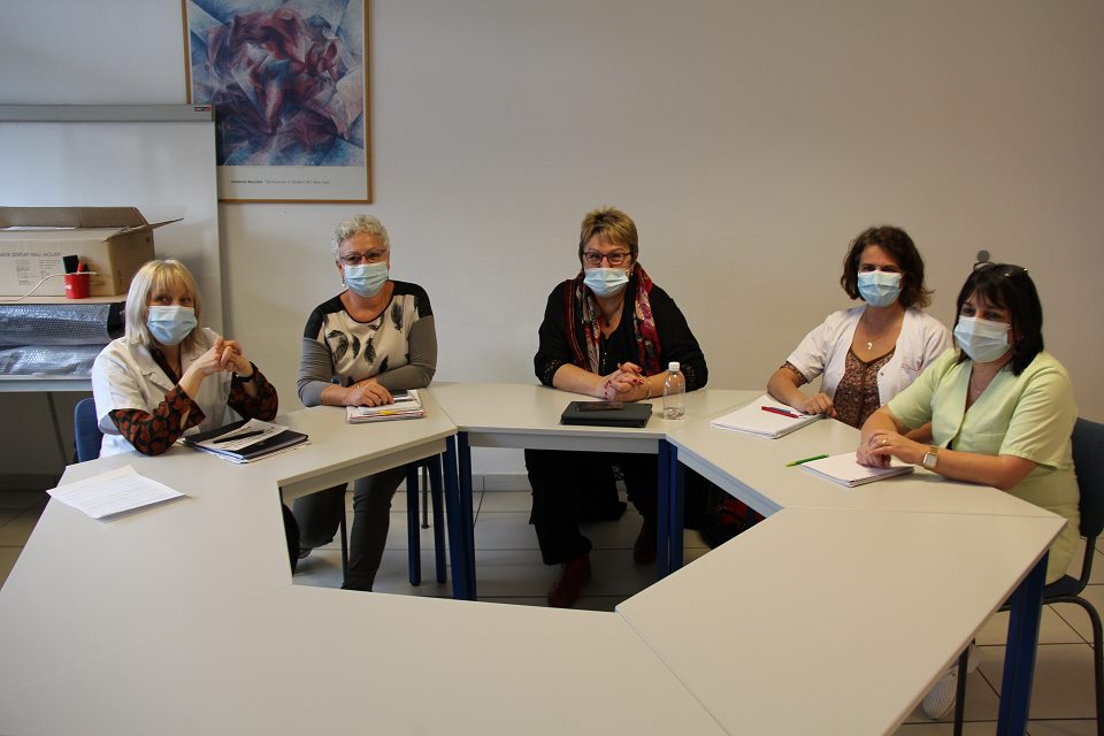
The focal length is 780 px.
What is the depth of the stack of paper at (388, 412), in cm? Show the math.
Edges: (345, 412), (422, 403)
True span ≈ 25.4 cm
Span in the image = √((422 - 345)² + (412 - 403)²) = 78 px
Distance from the camera = focal length · true span / span in the image = 780 · 25.4 / 78 = 254.0 cm
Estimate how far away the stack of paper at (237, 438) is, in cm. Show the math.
Edges: (182, 442), (308, 437)
True span ≈ 36.8 cm
Span in the image = √((308 - 182)² + (442 - 437)²) = 126 px
Distance from the camera = focal length · true span / span in the image = 780 · 36.8 / 126 = 227.8 cm
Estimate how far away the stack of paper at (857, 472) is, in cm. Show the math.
Edges: (801, 463), (914, 470)
True span ≈ 29.1 cm
Span in the image = √((914 - 801)² + (470 - 463)²) = 113 px
Distance from the camera = focal length · true span / span in the image = 780 · 29.1 / 113 = 200.9 cm
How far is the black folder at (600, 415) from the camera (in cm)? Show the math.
Edges: (562, 412), (651, 415)
True span ≈ 28.4 cm
Span in the image = √((651 - 562)² + (415 - 412)²) = 89 px
Distance from the camera = focal length · true span / span in the image = 780 · 28.4 / 89 = 248.9 cm
